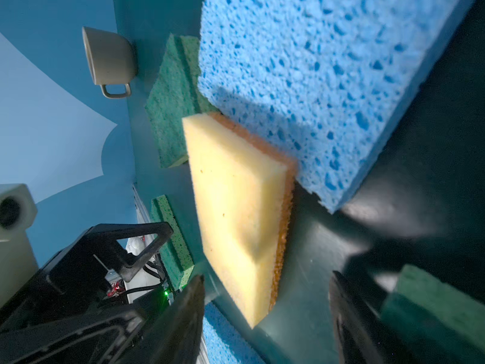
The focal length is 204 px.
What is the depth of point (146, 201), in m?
0.450
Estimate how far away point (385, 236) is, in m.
0.078
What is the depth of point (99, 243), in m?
0.198
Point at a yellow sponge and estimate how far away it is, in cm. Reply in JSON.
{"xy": [240, 214], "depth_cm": 9.6}
